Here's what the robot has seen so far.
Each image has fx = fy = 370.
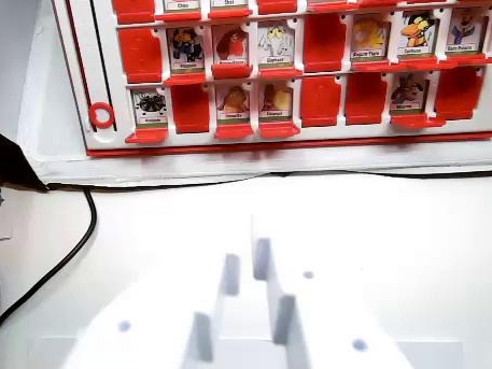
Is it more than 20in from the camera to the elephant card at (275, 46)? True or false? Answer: false
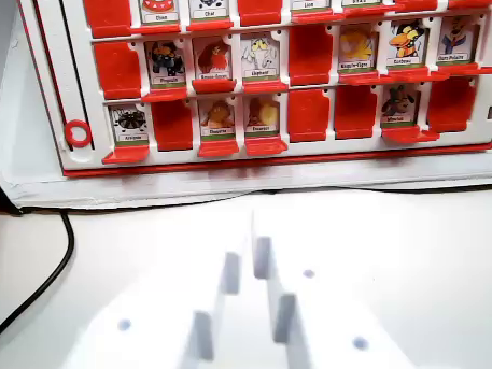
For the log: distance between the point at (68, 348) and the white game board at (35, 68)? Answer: 7.6in
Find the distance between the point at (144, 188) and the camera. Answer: 11.0in
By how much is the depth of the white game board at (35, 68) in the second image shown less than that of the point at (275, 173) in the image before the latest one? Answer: 2.7in
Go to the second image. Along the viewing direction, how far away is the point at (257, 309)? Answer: 10.3in
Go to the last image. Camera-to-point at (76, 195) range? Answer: 10.8in
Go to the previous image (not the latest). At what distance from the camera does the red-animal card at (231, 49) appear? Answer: 10.6in
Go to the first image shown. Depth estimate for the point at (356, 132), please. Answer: 11.5in
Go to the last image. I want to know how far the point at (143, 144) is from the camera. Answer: 10.8in
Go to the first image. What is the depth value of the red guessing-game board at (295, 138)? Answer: 11.5in
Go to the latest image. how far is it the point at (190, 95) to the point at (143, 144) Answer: 2.1in
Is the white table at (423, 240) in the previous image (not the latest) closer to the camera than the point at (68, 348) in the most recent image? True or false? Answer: false
